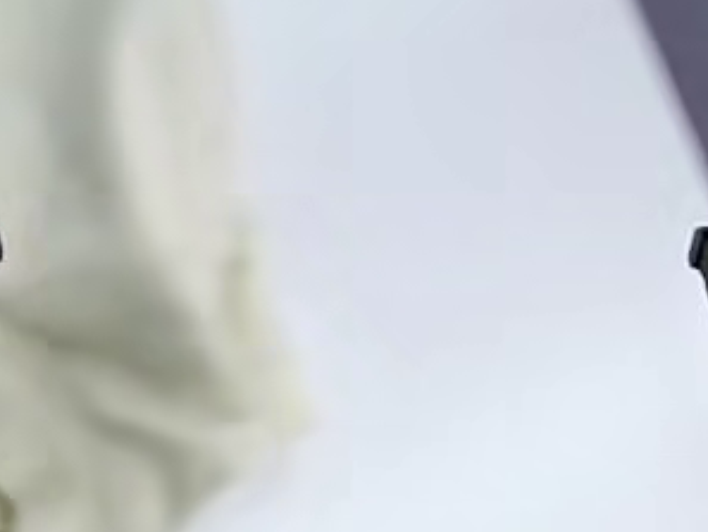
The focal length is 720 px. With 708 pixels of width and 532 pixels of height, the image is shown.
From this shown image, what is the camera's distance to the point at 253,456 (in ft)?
0.581

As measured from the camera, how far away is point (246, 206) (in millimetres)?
192

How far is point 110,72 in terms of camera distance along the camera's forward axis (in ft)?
0.586

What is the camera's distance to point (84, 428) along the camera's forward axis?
0.156 metres

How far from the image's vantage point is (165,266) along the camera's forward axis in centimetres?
17.1

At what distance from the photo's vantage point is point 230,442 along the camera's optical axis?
0.570ft

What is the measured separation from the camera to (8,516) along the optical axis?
144mm

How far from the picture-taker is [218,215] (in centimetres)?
18.6

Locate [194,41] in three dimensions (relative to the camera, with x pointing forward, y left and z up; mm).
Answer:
(196, 44, 62)

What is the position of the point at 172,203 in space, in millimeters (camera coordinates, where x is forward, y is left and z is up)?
(178, 45, 16)

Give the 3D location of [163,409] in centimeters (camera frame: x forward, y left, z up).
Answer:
(16.5, 4.2, -3.1)

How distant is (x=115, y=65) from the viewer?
0.180m
